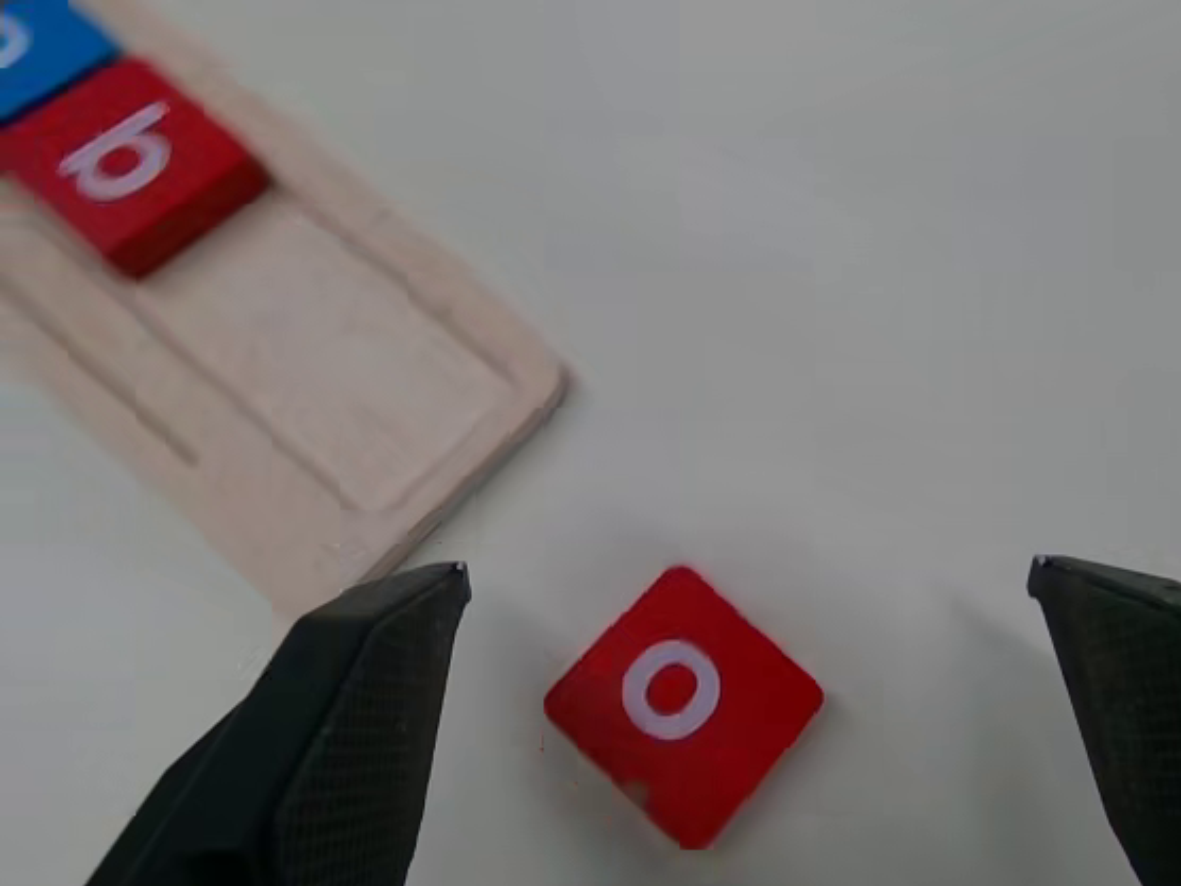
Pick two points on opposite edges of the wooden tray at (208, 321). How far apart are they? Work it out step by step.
Real size ≈ 6.4 cm
Edges: (100, 438), (348, 172)
Apparent size = √((348 - 100)² + (438 - 172)²) = 364 px
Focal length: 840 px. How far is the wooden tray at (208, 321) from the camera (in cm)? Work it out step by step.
Depth = focal length · real size / apparent size = 840 · 6.4 / 364 = 14.8 cm
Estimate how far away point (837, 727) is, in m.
0.129
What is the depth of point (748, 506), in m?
0.142
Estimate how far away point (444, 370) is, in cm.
14.5
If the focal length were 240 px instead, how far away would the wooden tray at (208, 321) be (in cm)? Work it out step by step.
Depth = focal length · real size / apparent size = 240 · 6.4 / 364 = 4.2 cm
